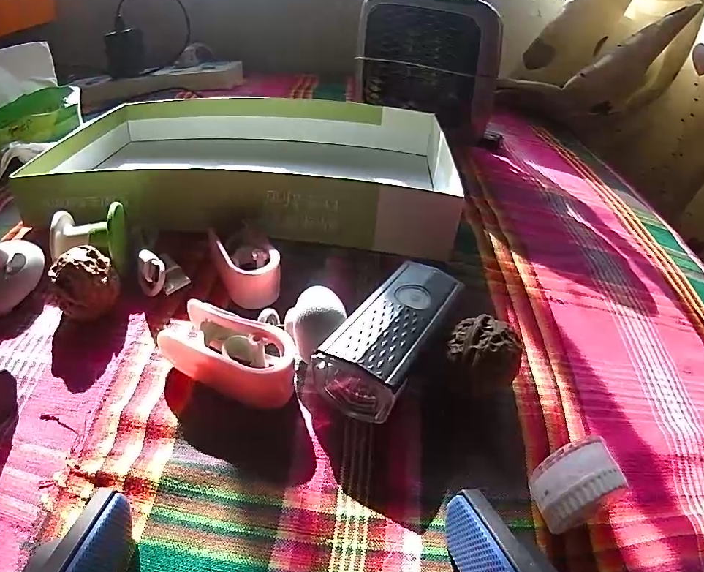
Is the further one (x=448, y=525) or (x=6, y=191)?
(x=6, y=191)

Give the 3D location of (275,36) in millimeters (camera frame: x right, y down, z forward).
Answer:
(-99, -387, 606)

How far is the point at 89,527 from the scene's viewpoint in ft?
0.24

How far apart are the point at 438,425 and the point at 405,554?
46 millimetres

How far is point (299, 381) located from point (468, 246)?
0.12 m

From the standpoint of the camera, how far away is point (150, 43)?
23.70 inches

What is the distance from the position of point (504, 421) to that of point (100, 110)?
525mm

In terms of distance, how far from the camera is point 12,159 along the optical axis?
269mm

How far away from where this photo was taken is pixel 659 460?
0.433 ft

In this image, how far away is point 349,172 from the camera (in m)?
0.28

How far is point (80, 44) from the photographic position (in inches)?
23.08

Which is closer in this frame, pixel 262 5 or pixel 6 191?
pixel 6 191

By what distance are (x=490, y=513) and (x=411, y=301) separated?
0.250 ft

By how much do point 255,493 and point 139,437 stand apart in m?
0.04

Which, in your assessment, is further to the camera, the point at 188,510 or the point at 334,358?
the point at 334,358

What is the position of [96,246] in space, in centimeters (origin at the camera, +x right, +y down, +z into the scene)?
(-10.8, -2.1, 17.1)

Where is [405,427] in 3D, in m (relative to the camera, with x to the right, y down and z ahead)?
(0.017, 0.043, 0.135)

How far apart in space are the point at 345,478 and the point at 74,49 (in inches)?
31.86

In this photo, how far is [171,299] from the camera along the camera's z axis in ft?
0.57

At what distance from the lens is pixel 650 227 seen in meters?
0.31

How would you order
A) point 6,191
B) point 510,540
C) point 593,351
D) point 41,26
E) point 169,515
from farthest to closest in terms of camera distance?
point 41,26, point 6,191, point 593,351, point 169,515, point 510,540

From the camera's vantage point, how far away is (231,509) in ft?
0.35

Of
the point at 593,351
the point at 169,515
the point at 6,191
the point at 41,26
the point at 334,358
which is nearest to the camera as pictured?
the point at 169,515
